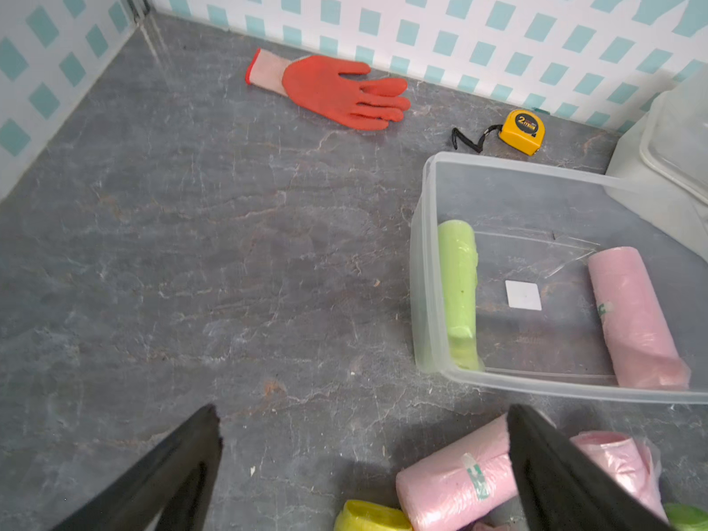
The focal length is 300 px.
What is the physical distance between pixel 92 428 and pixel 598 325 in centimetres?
50.9

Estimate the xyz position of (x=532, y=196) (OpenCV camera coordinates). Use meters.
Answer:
(0.199, -0.072, 0.324)

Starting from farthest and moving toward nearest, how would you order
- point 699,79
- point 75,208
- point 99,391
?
1. point 699,79
2. point 75,208
3. point 99,391

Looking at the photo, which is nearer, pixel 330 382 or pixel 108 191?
pixel 330 382

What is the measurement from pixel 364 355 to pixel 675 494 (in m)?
0.325

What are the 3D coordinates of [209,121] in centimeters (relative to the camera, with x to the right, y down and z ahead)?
(-18.4, -17.2, 37.7)

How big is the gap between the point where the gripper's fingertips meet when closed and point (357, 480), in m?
0.201

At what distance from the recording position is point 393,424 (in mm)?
275

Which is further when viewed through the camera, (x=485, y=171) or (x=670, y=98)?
(x=670, y=98)

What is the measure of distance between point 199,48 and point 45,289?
351 mm

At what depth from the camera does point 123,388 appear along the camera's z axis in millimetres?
258

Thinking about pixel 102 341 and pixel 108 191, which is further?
pixel 108 191

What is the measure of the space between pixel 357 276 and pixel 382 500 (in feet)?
0.620

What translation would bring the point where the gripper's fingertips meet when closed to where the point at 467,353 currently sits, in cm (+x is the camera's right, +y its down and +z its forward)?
(9.4, 2.1, 15.5)

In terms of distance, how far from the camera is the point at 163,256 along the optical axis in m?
0.305

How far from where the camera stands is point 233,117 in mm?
384

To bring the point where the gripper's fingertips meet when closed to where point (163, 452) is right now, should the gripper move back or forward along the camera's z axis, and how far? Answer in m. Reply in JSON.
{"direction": "back", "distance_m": 0.020}

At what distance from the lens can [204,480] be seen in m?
0.093

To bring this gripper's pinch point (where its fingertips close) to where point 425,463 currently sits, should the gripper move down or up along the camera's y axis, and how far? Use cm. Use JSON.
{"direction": "down", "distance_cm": 10.0}

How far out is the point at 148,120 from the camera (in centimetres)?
36.6

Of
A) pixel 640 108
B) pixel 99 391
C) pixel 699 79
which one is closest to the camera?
pixel 99 391

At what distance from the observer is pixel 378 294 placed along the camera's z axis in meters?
0.320

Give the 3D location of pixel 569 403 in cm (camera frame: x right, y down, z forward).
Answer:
(22.2, 13.3, 30.4)

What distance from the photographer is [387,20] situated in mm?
436

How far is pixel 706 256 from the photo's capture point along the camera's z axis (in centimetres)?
39.4

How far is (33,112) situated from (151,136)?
154mm

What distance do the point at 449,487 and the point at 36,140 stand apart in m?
0.580
